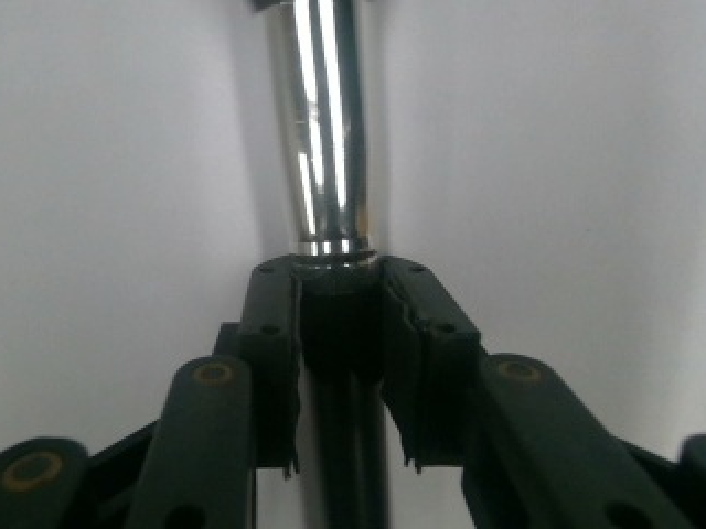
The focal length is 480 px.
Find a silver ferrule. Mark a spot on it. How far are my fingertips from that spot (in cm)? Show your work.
Where the fingertips would meet: pixel (334, 301), depth ≈ 11.2 cm
Silver ferrule: pixel (312, 31), depth ≈ 7.9 cm
Forward = object depth − fingertip depth = 7.9 − 11.2 = -3.3 cm
Right of the fingertips ≈ -0.6 cm
Down from the fingertips ≈ -4.7 cm
Total distance = √(forward² + right² + down²) = √((-3.3)² + (-0.6)² + (-4.7)²) = 5.8 cm
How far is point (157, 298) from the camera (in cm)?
10.7
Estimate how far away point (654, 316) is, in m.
0.11
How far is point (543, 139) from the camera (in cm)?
9.9
